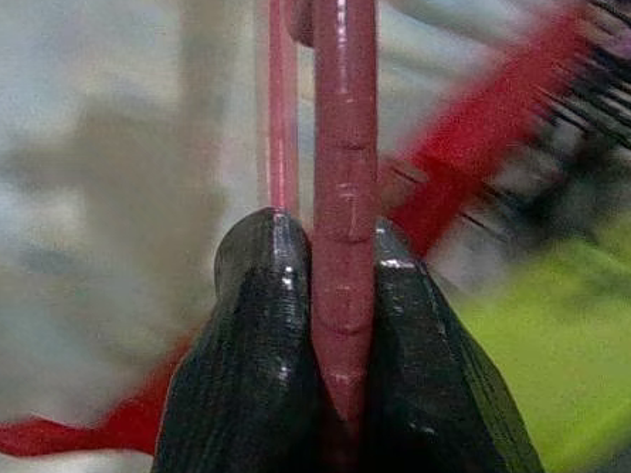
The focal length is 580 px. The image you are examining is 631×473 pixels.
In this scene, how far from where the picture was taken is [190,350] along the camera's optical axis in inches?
2.61

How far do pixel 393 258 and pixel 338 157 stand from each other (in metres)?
0.017

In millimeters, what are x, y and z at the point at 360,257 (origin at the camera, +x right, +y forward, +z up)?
(5, 66, -2)

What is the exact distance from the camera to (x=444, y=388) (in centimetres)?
6.0

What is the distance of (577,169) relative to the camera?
2.947 ft

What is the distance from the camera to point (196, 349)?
66 millimetres

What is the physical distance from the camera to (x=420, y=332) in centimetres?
6.5

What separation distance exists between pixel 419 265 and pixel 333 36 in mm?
31

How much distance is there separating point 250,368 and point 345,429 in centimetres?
1.4

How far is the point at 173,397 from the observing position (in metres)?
0.061

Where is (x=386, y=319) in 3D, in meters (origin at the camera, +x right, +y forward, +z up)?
(0.008, 0.065, -0.009)

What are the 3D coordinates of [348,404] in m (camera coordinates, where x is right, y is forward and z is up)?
(0.003, 0.064, -0.018)

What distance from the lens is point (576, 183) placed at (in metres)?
0.891

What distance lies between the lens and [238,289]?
6.8 cm

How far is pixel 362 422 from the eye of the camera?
0.211 ft
